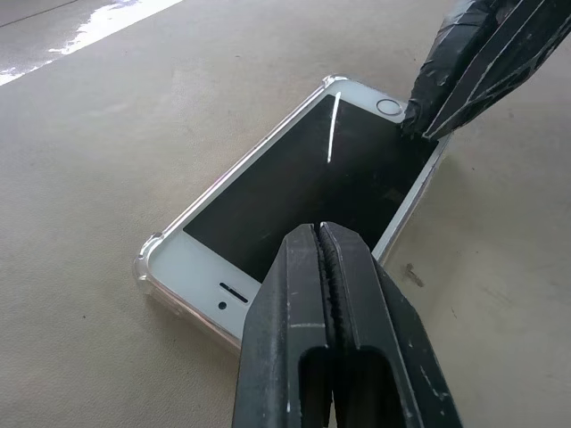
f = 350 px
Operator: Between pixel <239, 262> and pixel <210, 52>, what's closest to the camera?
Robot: Should be pixel <239, 262>.
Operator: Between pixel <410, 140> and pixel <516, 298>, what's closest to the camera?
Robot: Should be pixel <516, 298>.
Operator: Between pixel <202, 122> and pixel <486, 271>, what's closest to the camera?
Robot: Should be pixel <486, 271>.
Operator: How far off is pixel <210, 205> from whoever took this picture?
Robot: I'd estimate 0.108m.
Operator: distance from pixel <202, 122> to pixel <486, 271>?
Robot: Straight line: 0.113m.
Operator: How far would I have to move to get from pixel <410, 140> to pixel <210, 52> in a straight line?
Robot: Roughly 0.097m in a straight line.
